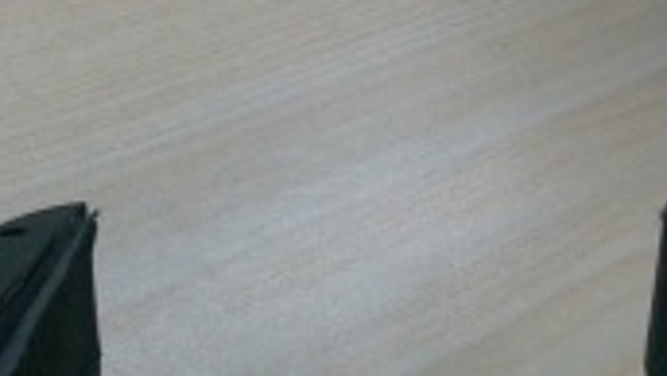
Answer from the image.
Looking at this photo, what's the depth of point (467, 219)?
[A] 7 inches
[B] 13 inches
Answer: A
Nearer to camera: point (9, 156), or point (447, 13)?
[A] point (447, 13)
[B] point (9, 156)
Answer: B
Find the distance between point (9, 156) and point (378, 13). Report lengths in inches. A rough figure will do.
Answer: 4 inches
Guess how far point (378, 13) is from the lens.
[A] 2 inches
[B] 5 inches
[C] 8 inches
[D] 3 inches
Answer: C
What's the distance to point (25, 36) from the camera position?
[A] 7 inches
[B] 1 inch
[C] 2 inches
[D] 3 inches
Answer: A
